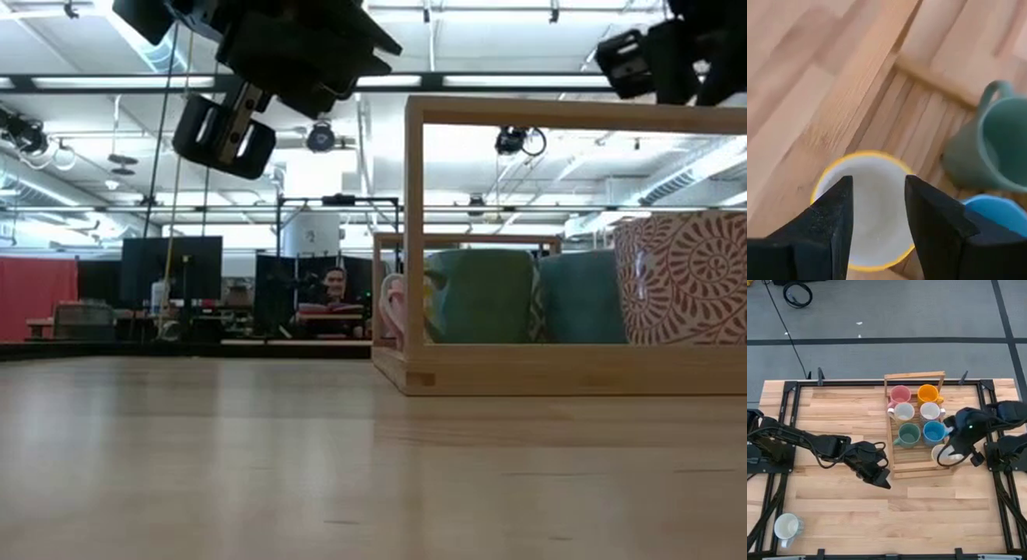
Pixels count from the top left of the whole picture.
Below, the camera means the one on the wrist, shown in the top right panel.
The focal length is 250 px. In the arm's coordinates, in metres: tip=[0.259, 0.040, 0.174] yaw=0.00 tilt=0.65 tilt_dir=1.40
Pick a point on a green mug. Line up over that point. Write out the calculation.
Green mug: pixel (1015, 152)
Where the gripper would land: (845, 203)
Offset right in the picture ~ 0.189 m
Offset up in the picture ~ 0.056 m
Picture right, in the arm's axes = (cos(yaw), sin(yaw)) = (cos(0.00), sin(0.00)) = (1.000, 0.000)
Picture up, in the arm's axes = (-sin(yaw), cos(yaw)) = (0.000, 1.000)
Move = offset right * picture right + offset up * picture up = 0.189 * (1.000, 0.000) + 0.056 * (0.000, 1.000) = (0.189, 0.056) m
Target = tip + move = (0.259, 0.040) + (0.189, 0.056) = (0.448, 0.096) m
Distance to move = sqrt(0.189**2 + 0.056**2) = 0.197 m
Lined up to begin with (within 0.02 m)? 0.197 >= 0.02, so no
